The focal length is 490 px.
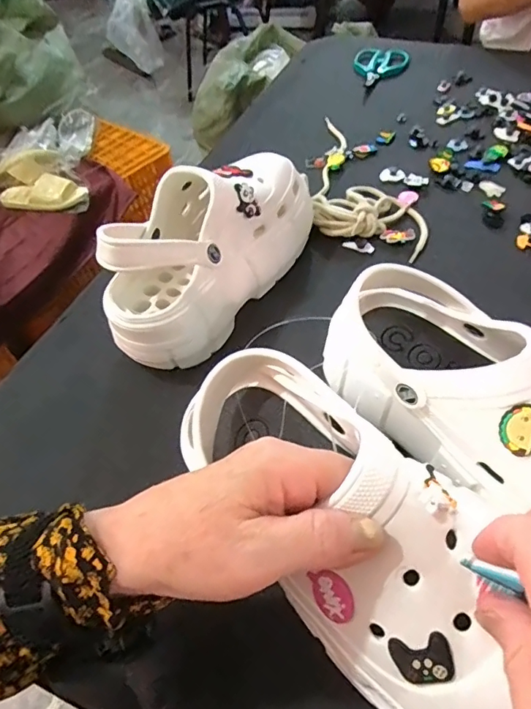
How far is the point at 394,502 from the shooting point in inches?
8.07

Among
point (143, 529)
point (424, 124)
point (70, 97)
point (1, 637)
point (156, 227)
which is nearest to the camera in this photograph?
point (143, 529)

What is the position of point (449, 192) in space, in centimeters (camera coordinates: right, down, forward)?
(21.1, -18.6, 55.8)

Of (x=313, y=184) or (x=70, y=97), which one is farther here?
(x=70, y=97)

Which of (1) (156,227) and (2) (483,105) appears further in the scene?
(2) (483,105)

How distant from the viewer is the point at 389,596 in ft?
0.69

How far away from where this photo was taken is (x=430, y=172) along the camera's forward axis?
1.899 feet

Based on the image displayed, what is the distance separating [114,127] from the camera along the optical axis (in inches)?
59.15

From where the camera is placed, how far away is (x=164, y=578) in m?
0.19

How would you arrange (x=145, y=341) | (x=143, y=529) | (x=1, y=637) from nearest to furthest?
(x=143, y=529) < (x=1, y=637) < (x=145, y=341)

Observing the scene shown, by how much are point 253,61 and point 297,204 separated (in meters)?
0.83

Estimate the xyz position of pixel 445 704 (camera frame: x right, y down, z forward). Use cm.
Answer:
(7.3, 14.2, 19.8)

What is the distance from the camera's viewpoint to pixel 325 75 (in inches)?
30.13

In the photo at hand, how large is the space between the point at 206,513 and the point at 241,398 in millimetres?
125

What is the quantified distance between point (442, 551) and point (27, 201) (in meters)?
1.39

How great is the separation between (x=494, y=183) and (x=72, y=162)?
1102 millimetres

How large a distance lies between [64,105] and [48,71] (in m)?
0.09

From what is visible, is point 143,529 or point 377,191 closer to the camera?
point 143,529

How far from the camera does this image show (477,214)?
52.9cm

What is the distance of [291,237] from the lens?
47.3 cm

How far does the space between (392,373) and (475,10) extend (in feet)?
2.90

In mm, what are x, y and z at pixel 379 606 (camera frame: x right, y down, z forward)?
(50, 109, 211)

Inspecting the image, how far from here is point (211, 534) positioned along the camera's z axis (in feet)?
0.61
